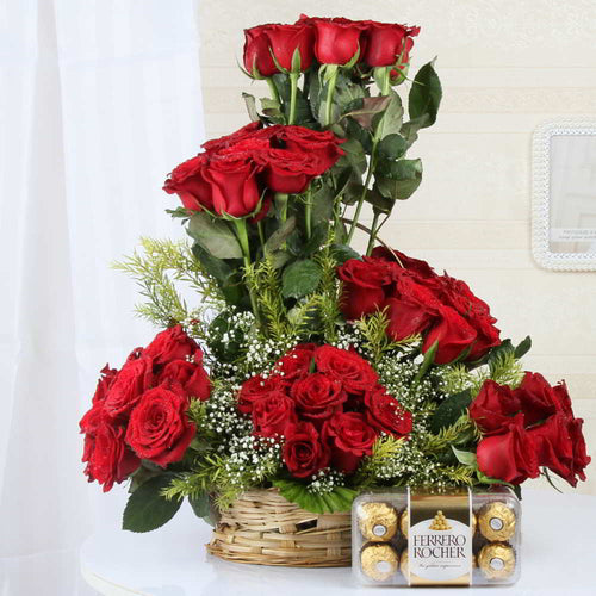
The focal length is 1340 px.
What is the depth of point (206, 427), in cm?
121.5
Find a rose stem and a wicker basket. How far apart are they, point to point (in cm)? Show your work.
Rose stem: pixel (247, 258), depth ≈ 125.3 cm
Wicker basket: pixel (280, 533), depth ≈ 122.9 cm
Difference in the image plane ≈ 25.6 cm
Depth difference = 125.3 − 122.9 = 2.4 cm
Distance = √(difference in the image plane² + depth difference²) = √(25.6² + 2.4²) = 25.7 cm
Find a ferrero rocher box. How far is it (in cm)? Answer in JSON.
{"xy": [436, 536], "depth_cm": 114.1}
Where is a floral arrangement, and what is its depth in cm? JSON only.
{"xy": [316, 310], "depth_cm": 125.7}
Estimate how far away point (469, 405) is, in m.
1.23
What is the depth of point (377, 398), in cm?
118.0
